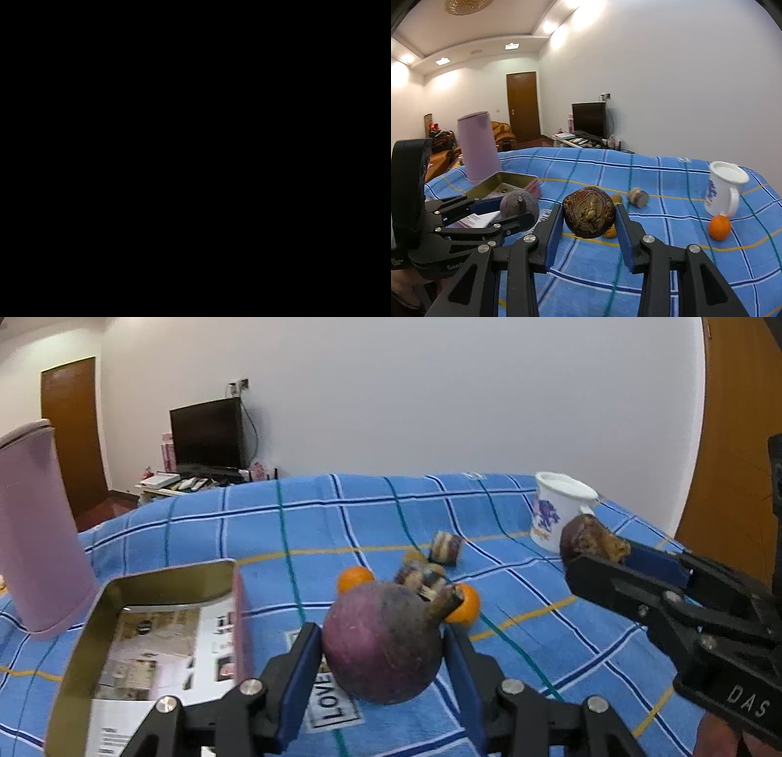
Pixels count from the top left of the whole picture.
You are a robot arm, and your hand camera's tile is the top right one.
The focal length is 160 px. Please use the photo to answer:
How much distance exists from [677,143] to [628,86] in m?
0.793

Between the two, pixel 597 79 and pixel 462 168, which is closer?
pixel 462 168

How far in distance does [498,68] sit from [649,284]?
191.78 inches

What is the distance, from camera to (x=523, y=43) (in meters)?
3.050

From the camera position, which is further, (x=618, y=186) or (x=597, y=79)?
(x=597, y=79)

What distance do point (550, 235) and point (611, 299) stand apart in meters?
0.139

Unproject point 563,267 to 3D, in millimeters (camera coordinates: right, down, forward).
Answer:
(-33, 149, 180)

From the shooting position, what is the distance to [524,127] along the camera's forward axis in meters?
4.224

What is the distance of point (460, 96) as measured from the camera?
299.9 centimetres

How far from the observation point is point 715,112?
32.93 inches

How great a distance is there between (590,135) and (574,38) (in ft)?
5.813

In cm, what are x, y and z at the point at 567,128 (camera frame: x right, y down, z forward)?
(-37.0, -57.9, 301.7)

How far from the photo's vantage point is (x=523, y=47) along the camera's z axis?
328.0 centimetres

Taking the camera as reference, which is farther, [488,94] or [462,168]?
[488,94]

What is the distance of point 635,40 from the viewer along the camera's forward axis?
1.236 metres

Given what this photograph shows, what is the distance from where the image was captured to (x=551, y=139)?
4050 mm

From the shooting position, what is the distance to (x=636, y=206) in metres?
0.296

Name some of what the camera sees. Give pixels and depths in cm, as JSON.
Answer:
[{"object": "dark brown fruit", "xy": [589, 212], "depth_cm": 10.3}]
